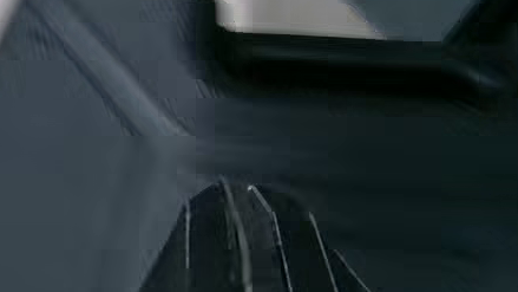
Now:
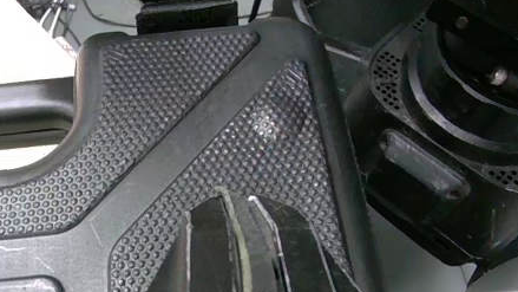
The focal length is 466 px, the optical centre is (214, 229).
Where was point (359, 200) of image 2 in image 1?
moved
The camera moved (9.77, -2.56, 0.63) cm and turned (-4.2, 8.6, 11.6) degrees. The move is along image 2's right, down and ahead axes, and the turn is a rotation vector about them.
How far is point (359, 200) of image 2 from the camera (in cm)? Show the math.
Match in image 1: it moved, so can't triangulate
Estimated depth ≈ 12.2 cm
